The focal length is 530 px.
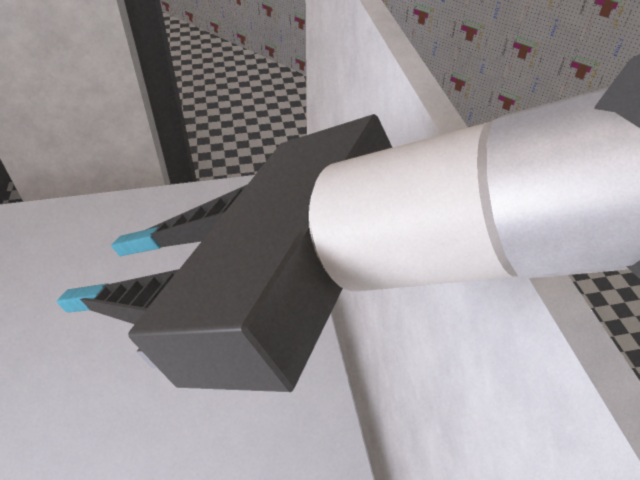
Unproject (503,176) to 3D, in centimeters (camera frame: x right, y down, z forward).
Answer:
(5.0, -1.7, 14.3)

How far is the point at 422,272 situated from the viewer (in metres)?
0.170

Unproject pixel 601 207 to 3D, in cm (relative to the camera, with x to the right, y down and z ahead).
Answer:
(7.0, -0.8, 13.1)

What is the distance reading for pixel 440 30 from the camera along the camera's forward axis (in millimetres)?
1838

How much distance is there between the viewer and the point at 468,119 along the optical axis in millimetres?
1966

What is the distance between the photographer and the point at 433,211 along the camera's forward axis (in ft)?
0.513

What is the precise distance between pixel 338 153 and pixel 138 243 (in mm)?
139

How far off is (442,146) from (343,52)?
44.7 cm

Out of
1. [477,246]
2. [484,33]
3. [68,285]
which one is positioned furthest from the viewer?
[484,33]

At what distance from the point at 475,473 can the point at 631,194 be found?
29.0 centimetres

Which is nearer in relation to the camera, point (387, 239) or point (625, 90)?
point (625, 90)

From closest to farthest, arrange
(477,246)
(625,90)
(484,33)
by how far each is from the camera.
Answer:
(625,90) < (477,246) < (484,33)

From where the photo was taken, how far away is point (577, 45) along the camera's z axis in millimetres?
1574

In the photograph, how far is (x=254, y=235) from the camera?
0.199 meters

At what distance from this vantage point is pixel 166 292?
197 millimetres

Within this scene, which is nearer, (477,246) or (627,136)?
(627,136)

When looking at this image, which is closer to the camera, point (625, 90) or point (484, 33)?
point (625, 90)

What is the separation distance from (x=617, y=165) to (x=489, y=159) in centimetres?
3.2

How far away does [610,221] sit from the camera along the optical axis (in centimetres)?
13.2

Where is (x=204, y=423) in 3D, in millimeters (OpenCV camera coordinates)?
(-138, 219, 630)

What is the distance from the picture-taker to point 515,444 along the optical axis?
11.62 inches

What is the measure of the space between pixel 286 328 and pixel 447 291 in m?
0.220

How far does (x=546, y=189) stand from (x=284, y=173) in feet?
0.407
